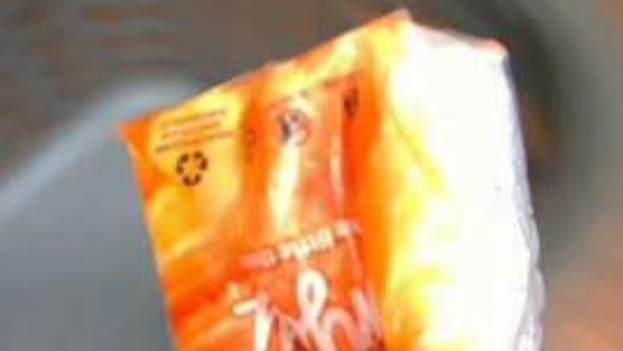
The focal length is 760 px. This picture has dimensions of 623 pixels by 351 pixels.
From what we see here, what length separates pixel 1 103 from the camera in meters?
0.426

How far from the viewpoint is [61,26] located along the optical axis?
0.421m

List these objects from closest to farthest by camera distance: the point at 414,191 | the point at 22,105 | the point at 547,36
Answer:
1. the point at 414,191
2. the point at 547,36
3. the point at 22,105

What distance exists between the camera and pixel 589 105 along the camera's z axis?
0.189 m

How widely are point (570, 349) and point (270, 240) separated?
0.398m

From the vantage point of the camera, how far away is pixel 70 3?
1.350 ft

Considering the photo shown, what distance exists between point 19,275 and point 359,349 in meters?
0.391

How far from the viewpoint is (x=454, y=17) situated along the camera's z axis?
24.4 centimetres

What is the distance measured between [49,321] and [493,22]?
313 mm

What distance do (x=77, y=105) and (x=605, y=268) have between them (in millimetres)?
335

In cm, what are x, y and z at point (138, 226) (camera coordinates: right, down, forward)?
(-9.5, 3.0, 45.6)

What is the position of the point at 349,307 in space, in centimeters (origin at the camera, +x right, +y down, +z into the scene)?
(0.5, 1.6, 9.4)

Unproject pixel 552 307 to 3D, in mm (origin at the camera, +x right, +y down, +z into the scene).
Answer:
(152, 84, 459)

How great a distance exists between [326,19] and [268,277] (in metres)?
0.243

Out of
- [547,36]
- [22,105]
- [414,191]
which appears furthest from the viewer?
[22,105]

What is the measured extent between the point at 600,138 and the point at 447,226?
11.8cm

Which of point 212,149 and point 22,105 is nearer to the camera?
point 212,149

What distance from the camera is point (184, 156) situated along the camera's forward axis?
0.356ft

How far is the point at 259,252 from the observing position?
101mm

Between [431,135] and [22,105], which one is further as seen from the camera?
[22,105]

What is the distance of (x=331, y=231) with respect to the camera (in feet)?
0.314

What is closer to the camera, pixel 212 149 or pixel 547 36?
pixel 212 149

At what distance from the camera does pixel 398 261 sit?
0.086m
